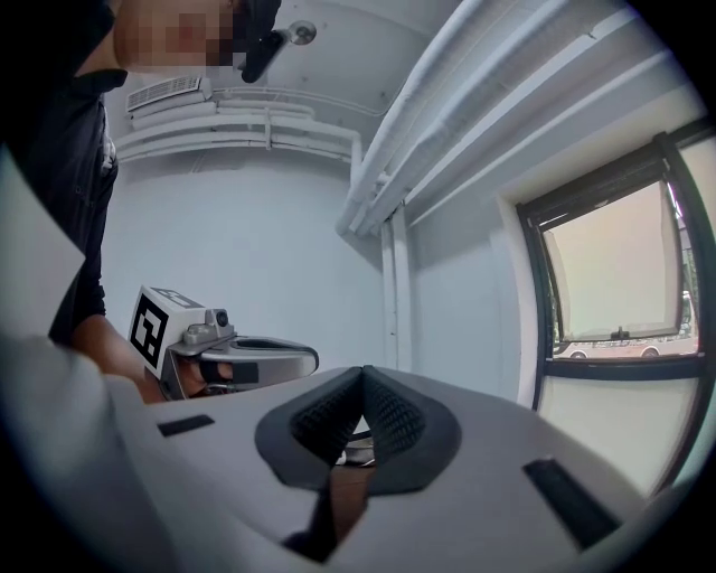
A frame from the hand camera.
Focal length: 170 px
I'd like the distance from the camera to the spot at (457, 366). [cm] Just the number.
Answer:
87.5
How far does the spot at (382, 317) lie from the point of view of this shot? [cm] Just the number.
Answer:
155.0
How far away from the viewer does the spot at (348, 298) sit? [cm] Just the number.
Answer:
147.4
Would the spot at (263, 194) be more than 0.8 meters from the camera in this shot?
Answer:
Yes.
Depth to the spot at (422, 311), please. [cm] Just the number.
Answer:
121.7
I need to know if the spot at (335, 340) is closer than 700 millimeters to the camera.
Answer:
No.
